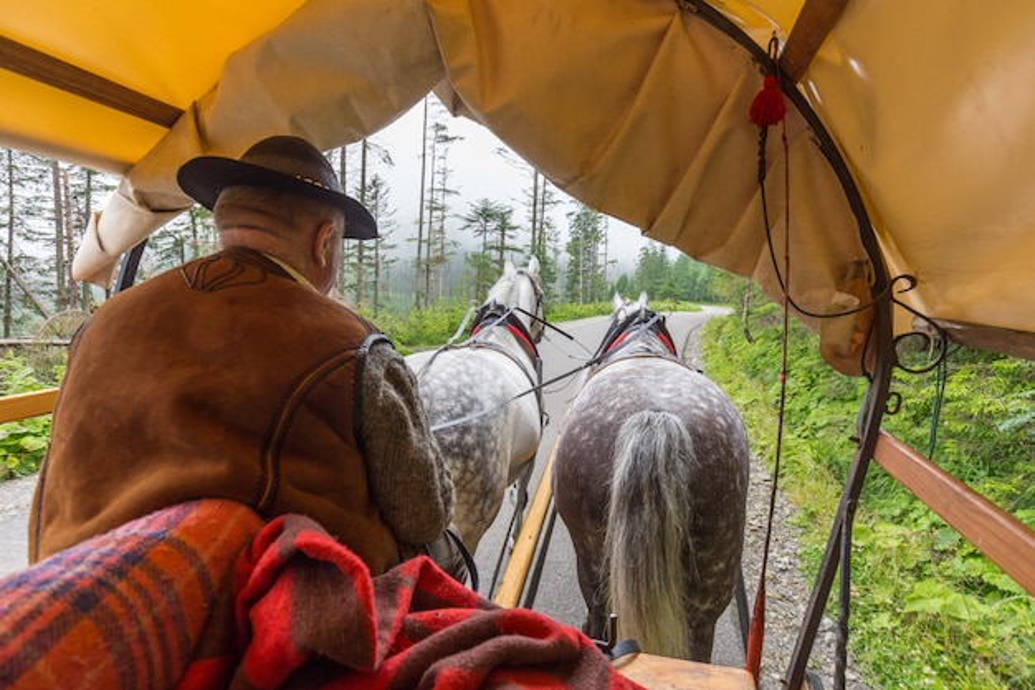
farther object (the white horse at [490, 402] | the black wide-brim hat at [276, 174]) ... The white horse.
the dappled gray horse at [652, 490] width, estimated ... 1.8 feet.
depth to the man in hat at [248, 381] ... 3.0 feet.
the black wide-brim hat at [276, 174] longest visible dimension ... 1.3 feet.
